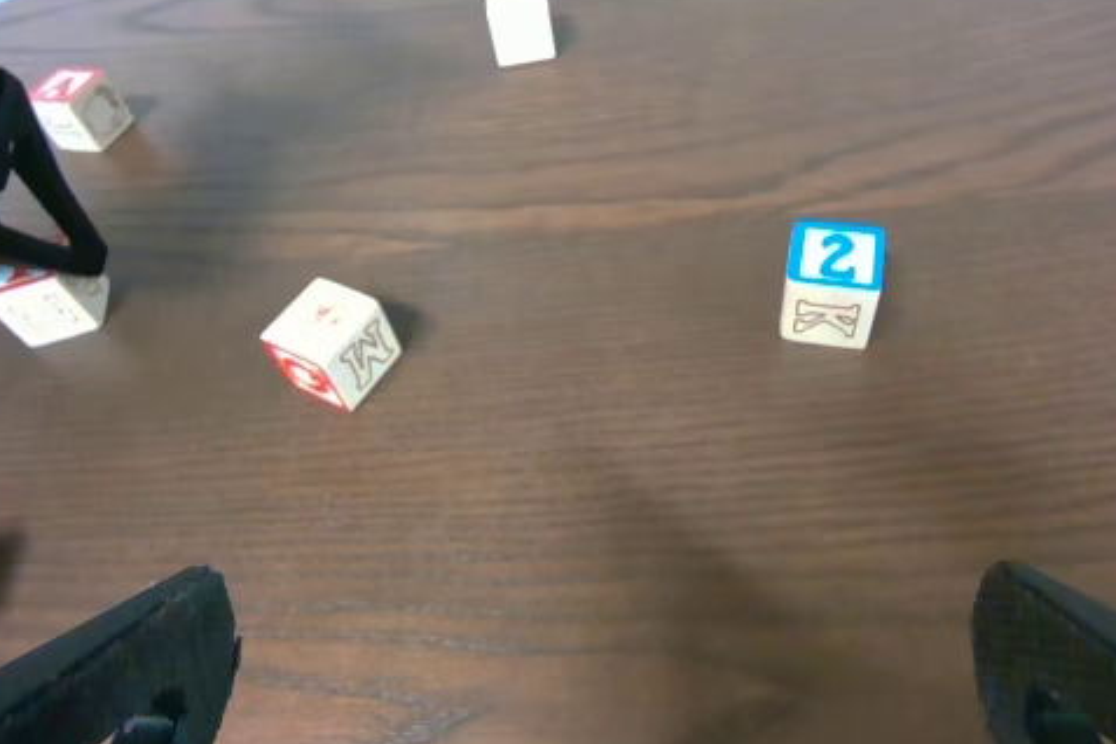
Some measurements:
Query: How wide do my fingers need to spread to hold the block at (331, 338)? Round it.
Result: Roughly 4 cm.
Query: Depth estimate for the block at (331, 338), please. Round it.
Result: Roughly 25 cm.
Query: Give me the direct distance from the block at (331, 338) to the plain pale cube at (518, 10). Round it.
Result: Roughly 22 cm.
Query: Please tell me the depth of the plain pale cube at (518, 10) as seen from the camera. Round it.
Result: Roughly 39 cm.
